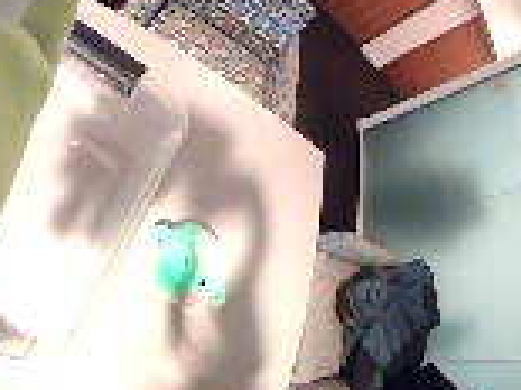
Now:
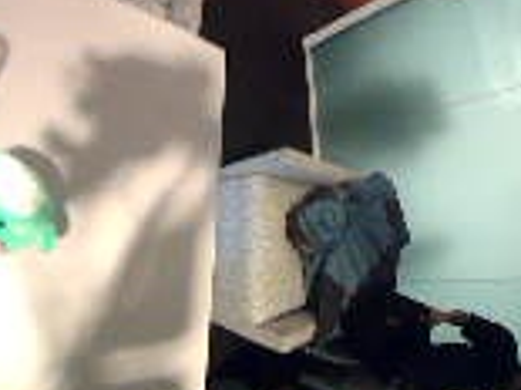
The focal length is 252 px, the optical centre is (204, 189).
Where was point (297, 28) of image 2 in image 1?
[353, 110]
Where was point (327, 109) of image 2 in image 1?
[375, 191]
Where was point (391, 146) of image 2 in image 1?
[430, 231]
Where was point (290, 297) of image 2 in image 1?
[330, 364]
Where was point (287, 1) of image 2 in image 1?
[345, 83]
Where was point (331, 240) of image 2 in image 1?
[372, 316]
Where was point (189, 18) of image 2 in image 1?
[286, 109]
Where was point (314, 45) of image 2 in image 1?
[368, 128]
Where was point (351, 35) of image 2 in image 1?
[405, 121]
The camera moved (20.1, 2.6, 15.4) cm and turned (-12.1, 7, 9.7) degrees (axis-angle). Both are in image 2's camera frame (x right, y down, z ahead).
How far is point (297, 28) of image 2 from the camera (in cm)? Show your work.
Same point in image 1: (353, 110)
Lens distortion: too large to triangulate
Depth: about 248.2 cm
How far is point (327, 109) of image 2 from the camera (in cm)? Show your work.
Same point in image 1: (375, 191)
Lens distortion: too large to triangulate
Depth: about 215.0 cm
